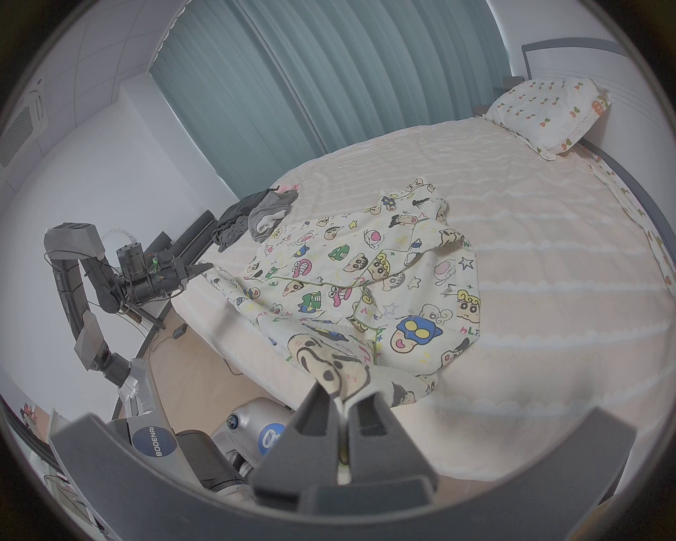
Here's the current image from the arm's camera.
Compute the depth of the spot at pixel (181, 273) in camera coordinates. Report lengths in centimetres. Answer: It's roughly 31.6 centimetres from the lens.
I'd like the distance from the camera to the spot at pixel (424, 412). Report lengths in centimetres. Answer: Close to 15.4 centimetres.
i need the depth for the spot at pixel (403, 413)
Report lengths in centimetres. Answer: That's 16.3 centimetres.
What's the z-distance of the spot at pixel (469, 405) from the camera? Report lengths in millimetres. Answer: The camera is 137 millimetres from the spot at pixel (469, 405).
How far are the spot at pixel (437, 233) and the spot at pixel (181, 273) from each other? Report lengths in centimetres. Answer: Estimated: 49.9 centimetres.
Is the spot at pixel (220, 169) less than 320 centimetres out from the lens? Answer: Yes.
